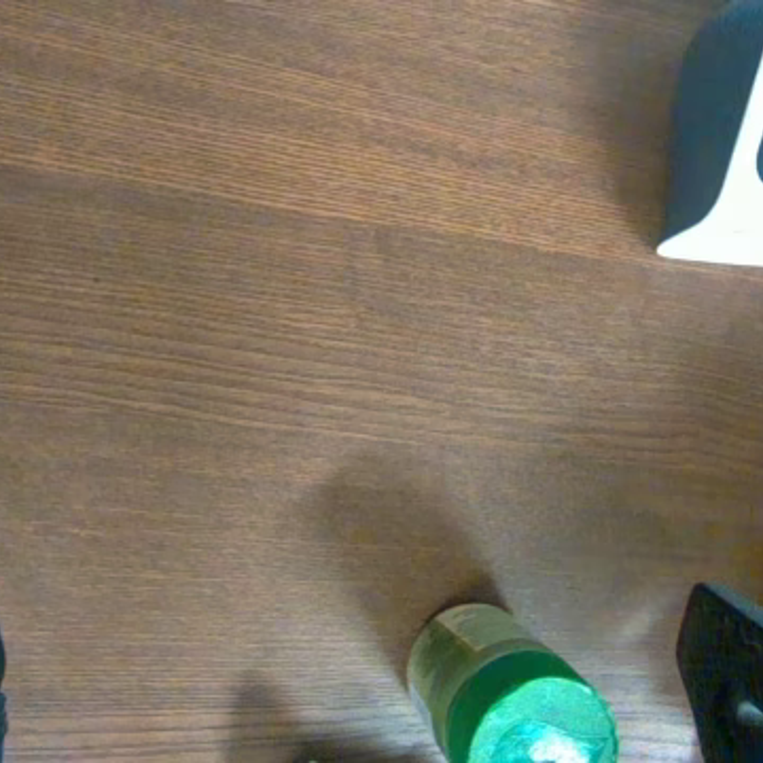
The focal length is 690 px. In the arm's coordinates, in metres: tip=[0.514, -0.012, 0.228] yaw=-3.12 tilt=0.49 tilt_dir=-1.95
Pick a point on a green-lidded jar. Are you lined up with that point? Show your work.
Green-lidded jar: pixel (509, 708)
Where the gripper would land: (242, 447)
Offset right in the picture ~ 0.101 m
Offset up in the picture ~ -0.096 m
Picture right, in the arm's axes = (cos(yaw), sin(yaw)) = (cos(-3.12), sin(-3.12)) = (-1.000, -0.022)
Picture up, in the arm's axes = (-sin(yaw), cos(yaw)) = (0.022, -1.000)
Move = offset right * picture right + offset up * picture up = 0.101 * (-1.000, -0.022) + (-0.096) * (0.022, -1.000) = (-0.103, 0.094) m
Target = tip + move = (0.514, -0.012) + (-0.103, 0.094) = (0.411, 0.082) m
Distance to move = sqrt((-0.103)**2 + 0.094**2) = 0.139 m
Lined up (within 0.02 m)? 0.139 >= 0.02, so no
